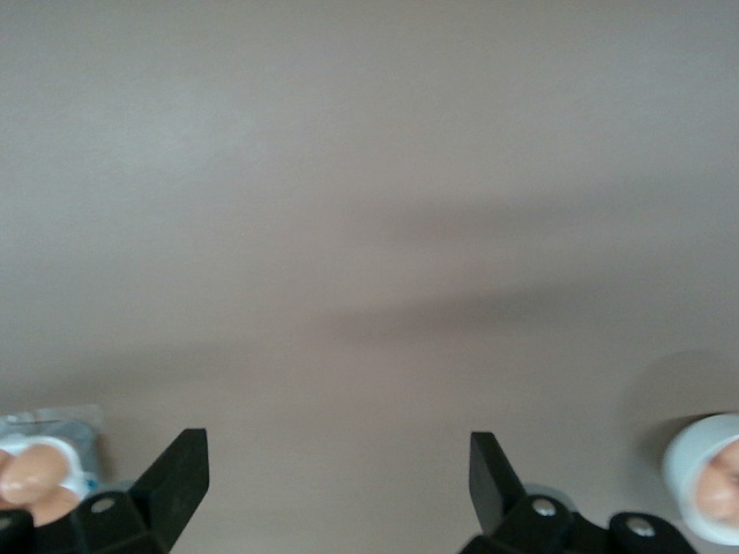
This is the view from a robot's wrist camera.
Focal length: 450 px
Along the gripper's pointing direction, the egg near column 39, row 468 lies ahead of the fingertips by 0.194 m.
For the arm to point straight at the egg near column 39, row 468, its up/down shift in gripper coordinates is 0.121 m down.
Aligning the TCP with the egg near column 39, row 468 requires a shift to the left.
